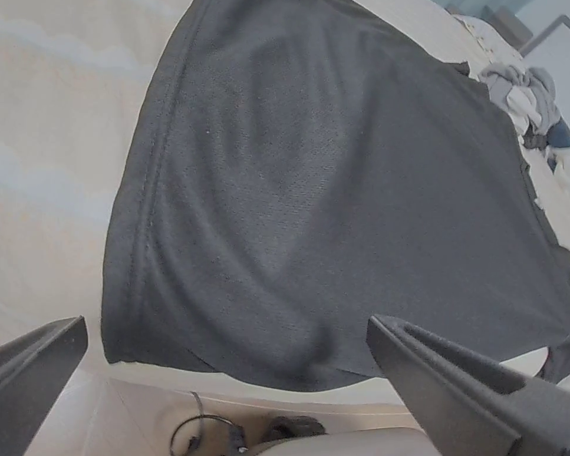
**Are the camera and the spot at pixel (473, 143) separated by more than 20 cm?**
Yes

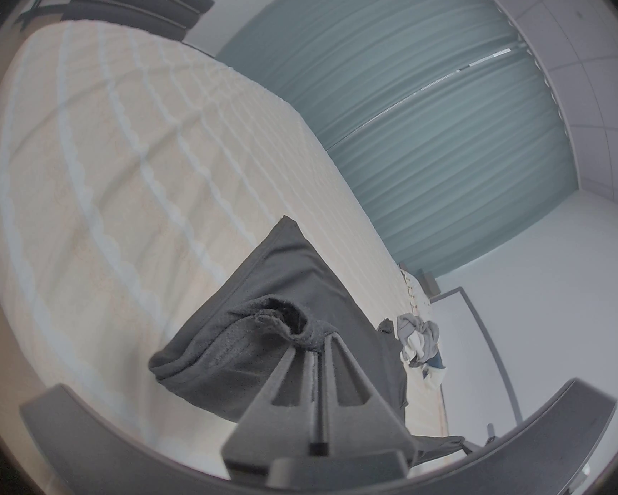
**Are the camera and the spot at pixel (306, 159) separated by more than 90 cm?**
No

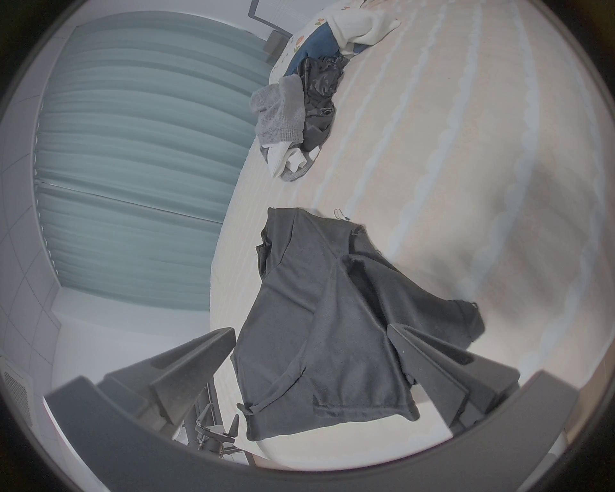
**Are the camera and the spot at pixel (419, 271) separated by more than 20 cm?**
No

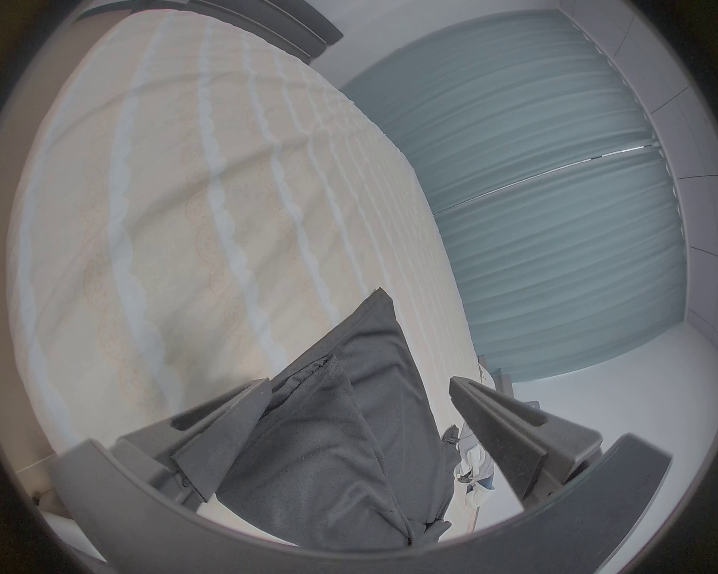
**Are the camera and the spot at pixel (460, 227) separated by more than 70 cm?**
Yes

